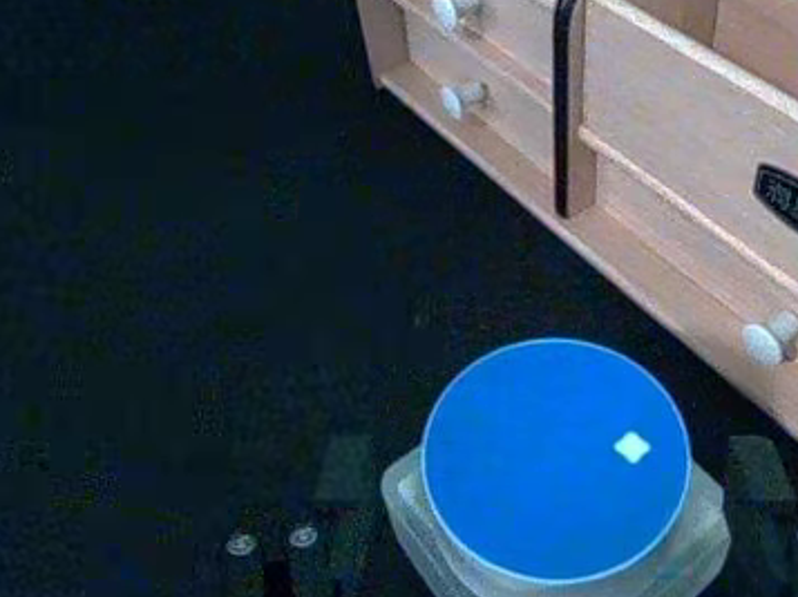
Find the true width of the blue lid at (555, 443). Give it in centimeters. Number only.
5.2
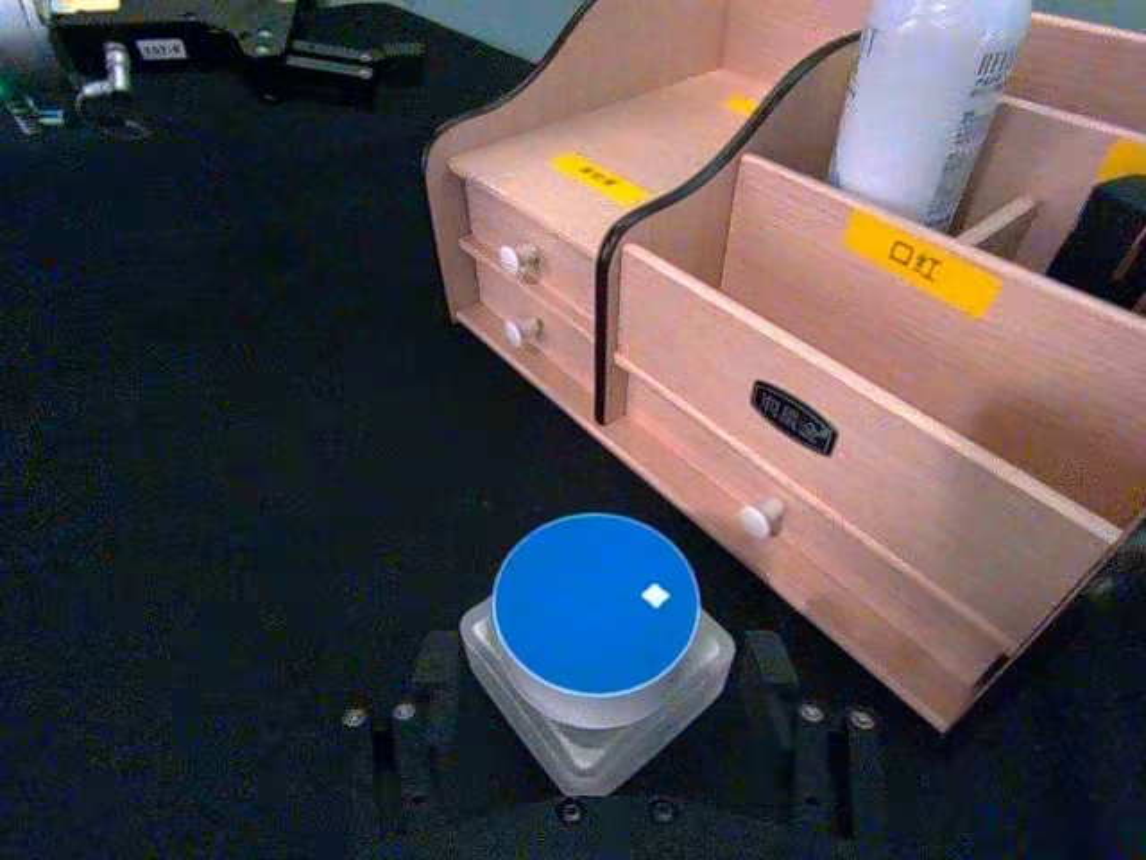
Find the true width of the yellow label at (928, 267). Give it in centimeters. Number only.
1.4
